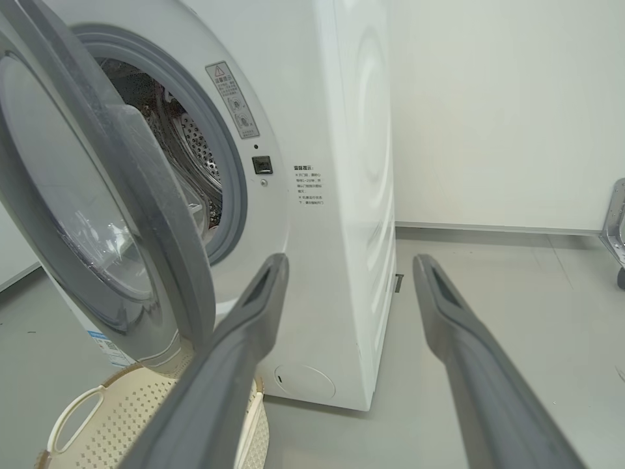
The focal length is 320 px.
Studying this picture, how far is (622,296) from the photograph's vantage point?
0.667m

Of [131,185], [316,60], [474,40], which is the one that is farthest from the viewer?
[474,40]

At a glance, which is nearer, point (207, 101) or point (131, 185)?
point (131, 185)

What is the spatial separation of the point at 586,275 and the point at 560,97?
0.439 meters

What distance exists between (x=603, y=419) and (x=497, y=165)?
0.589 m

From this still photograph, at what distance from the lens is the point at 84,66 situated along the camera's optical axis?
0.196 metres

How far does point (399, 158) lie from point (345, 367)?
595 millimetres

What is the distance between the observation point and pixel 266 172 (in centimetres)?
37.4

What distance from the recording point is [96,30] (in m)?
0.336

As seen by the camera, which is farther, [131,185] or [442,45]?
[442,45]

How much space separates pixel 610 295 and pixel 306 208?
78.6 cm

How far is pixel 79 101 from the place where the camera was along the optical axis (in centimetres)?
19.3

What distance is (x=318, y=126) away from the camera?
315 mm

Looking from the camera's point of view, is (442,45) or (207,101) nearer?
(207,101)

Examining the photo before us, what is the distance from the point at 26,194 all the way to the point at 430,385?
0.718m

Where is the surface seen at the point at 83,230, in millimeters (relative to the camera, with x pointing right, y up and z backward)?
(-343, 6, -502)

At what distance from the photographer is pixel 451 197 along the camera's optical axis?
870 millimetres

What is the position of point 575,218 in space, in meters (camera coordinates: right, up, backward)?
(0.695, 0.045, -0.796)

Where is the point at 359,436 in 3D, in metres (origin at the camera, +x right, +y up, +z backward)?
(0.076, -0.333, -0.501)

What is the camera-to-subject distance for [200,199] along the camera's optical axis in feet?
1.680

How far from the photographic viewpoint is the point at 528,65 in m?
0.678

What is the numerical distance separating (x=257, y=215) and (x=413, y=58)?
1.926 feet

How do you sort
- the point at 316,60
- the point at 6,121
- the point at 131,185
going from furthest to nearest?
the point at 6,121 → the point at 316,60 → the point at 131,185
